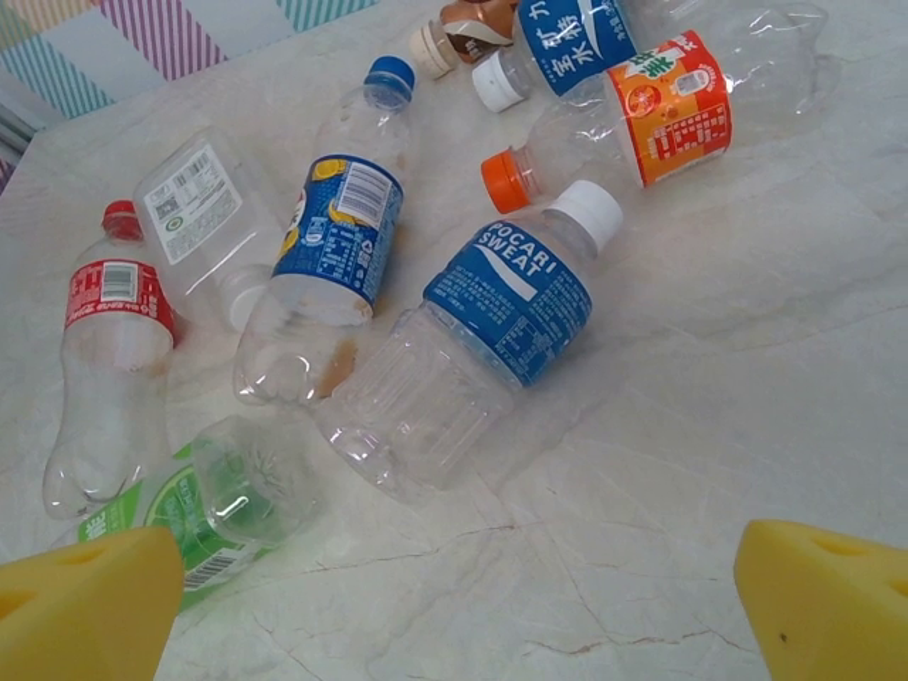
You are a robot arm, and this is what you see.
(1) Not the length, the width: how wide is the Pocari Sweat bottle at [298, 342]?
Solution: Around 5.3 centimeters, I'd say.
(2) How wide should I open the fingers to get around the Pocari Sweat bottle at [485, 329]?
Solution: It's about 6.1 centimeters across.
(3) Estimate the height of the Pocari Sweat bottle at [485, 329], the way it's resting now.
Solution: I'd say 6.5 centimeters.
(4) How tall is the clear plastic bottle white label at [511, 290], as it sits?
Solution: It stands 6.5 centimeters high.
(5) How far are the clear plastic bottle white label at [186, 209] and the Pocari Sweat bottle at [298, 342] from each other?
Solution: roughly 15.6 centimeters
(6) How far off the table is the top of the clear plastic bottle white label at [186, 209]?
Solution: Its top is 5.3 centimeters up.
